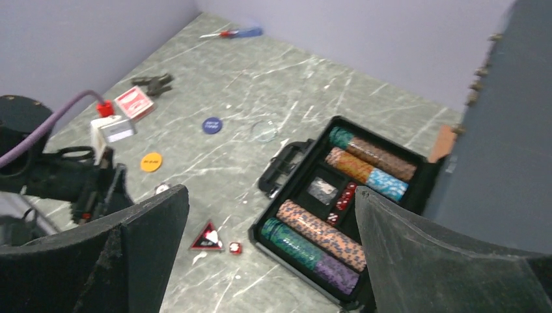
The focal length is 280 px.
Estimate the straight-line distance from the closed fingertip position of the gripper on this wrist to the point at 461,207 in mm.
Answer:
167

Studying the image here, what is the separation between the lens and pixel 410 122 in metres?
0.652

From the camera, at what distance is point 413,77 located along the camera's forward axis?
664mm

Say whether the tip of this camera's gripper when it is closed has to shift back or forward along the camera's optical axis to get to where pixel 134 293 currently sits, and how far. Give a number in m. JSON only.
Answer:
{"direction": "back", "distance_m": 0.055}

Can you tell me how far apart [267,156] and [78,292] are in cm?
56.3

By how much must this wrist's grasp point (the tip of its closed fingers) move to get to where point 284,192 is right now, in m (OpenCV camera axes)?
(0.011, 0.051, 0.389)

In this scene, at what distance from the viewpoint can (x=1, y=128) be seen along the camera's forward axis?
277mm

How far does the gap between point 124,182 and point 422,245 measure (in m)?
0.384

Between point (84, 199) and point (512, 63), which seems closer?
point (512, 63)

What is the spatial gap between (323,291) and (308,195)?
18.1cm

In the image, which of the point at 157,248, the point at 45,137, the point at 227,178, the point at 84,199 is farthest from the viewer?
the point at 227,178

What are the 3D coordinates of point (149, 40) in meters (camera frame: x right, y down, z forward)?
(-0.390, -0.338, 0.830)

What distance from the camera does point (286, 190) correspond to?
54.2cm

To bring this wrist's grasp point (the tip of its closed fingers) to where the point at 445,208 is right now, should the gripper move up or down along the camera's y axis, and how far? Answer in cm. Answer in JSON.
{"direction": "down", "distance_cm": 2.4}

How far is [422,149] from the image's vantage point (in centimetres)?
61.6

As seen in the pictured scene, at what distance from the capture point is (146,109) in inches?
27.84

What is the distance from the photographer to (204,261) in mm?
526

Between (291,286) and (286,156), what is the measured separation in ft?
0.827

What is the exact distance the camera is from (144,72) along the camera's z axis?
0.790 metres

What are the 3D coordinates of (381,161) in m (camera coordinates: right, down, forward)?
(0.199, 0.012, 0.559)

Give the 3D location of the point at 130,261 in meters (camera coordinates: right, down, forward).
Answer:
(-0.050, 0.035, 0.092)

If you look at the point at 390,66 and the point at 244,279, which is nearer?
the point at 244,279

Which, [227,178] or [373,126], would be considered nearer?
[227,178]

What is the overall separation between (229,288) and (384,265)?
18.18 inches

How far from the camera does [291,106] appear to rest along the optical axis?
69.5cm

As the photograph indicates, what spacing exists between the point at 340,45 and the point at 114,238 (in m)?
0.729

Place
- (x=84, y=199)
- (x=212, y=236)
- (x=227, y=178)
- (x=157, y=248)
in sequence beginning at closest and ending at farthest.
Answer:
1. (x=157, y=248)
2. (x=84, y=199)
3. (x=212, y=236)
4. (x=227, y=178)
